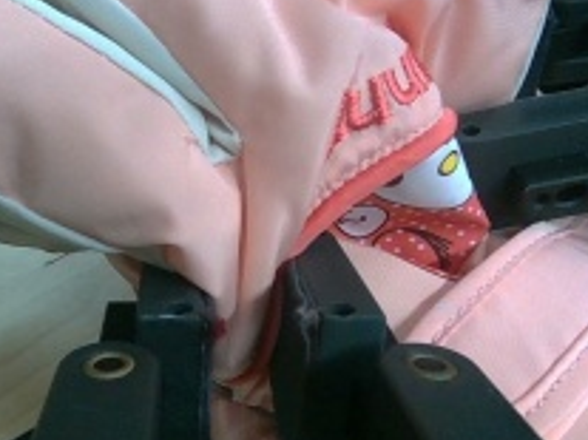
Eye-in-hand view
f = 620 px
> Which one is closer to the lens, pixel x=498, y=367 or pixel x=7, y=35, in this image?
pixel x=7, y=35
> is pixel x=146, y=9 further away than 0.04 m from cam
yes
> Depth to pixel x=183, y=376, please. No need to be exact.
0.08 m
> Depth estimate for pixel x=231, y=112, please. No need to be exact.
0.09 m
